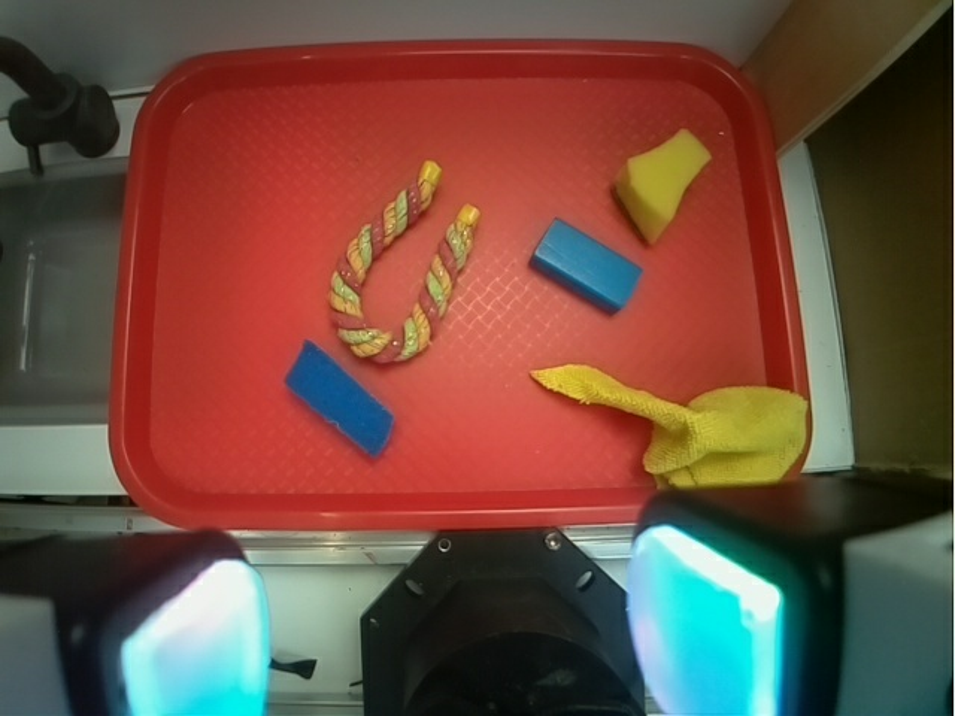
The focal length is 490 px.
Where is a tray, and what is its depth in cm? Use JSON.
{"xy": [596, 120], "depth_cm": 30.1}
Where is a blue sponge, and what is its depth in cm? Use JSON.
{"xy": [339, 397], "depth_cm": 26.4}
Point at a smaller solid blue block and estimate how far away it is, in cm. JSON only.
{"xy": [585, 266], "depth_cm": 28.0}
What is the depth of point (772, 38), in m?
0.281
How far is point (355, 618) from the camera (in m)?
0.270
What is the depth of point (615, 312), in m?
0.283
